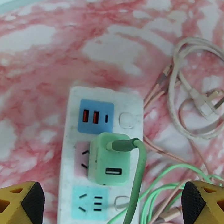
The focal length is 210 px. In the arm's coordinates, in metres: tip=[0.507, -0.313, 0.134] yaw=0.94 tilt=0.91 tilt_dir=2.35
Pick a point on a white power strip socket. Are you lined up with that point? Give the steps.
White power strip socket: pixel (65, 166)
Going straight down, the gripper lands at: (81, 183)
Offset right in the picture: about -0.014 m
Offset up in the picture: about 0.014 m
Picture right, in the arm's axes = (cos(yaw), sin(yaw)) = (cos(0.94), sin(0.94)) = (0.590, 0.808)
Picture up, in the arm's axes = (-sin(yaw), cos(yaw)) = (-0.808, 0.590)
Move = offset right * picture right + offset up * picture up = -0.014 * (0.590, 0.808) + 0.014 * (-0.808, 0.590) = (-0.020, -0.003) m
Target = tip + move = (0.507, -0.313) + (-0.020, -0.003) = (0.487, -0.316) m
Distance to move = sqrt((-0.020)^2 + (-0.003)^2) = 0.02022 m
Lined up (within 0.02 m)? 0.02022 >= 0.02, so no
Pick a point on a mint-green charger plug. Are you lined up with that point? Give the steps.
Mint-green charger plug: pixel (110, 160)
Going straight down, the gripper lands at: (81, 183)
Offset right in the picture: about 0.016 m
Offset up in the picture: about 0.018 m
Picture right, in the arm's axes = (cos(yaw), sin(yaw)) = (cos(0.94), sin(0.94)) = (0.590, 0.808)
Picture up, in the arm's axes = (-sin(yaw), cos(yaw)) = (-0.808, 0.590)
Move = offset right * picture right + offset up * picture up = 0.016 * (0.590, 0.808) + 0.018 * (-0.808, 0.590) = (-0.005, 0.024) m
Target = tip + move = (0.507, -0.313) + (-0.005, 0.024) = (0.502, -0.289) m
Distance to move = sqrt((-0.005)^2 + 0.024^2) = 0.025 m
Lined up (within 0.02 m)? 0.025 >= 0.02, so no
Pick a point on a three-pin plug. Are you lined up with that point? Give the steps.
Three-pin plug: pixel (210, 105)
Going straight down, the gripper lands at: (81, 183)
Offset right in the picture: about 0.161 m
Offset up in the picture: about 0.085 m
Picture right, in the arm's axes = (cos(yaw), sin(yaw)) = (cos(0.94), sin(0.94)) = (0.590, 0.808)
Picture up, in the arm's axes = (-sin(yaw), cos(yaw)) = (-0.808, 0.590)
Move = offset right * picture right + offset up * picture up = 0.161 * (0.590, 0.808) + 0.085 * (-0.808, 0.590) = (0.026, 0.180) m
Target = tip + move = (0.507, -0.313) + (0.026, 0.180) = (0.533, -0.133) m
Distance to move = sqrt(0.026^2 + 0.180^2) = 0.182 m
Lined up (within 0.02 m)? 0.182 >= 0.02, so no
